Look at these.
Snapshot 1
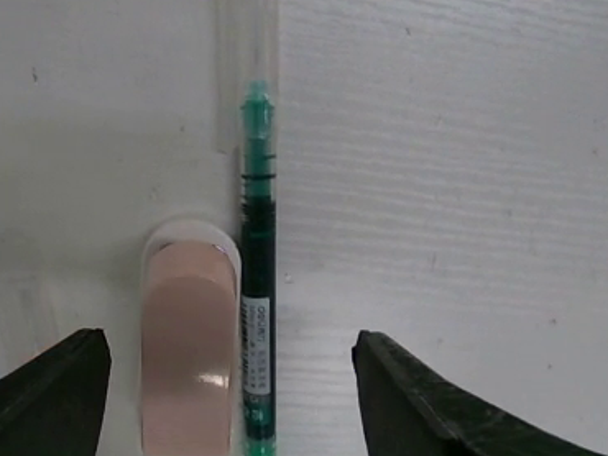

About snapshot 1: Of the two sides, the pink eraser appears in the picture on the left.
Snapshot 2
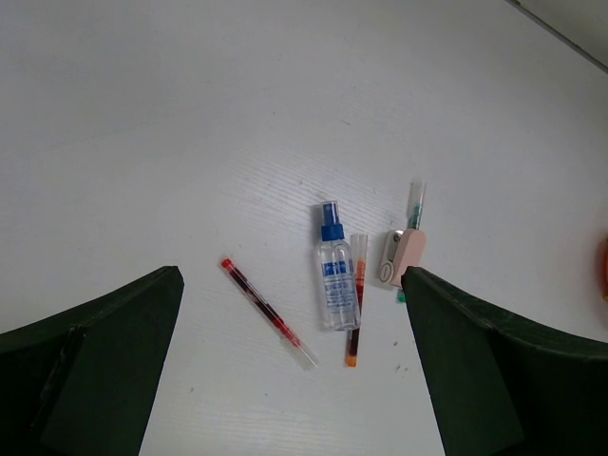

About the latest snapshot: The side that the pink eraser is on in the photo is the right.
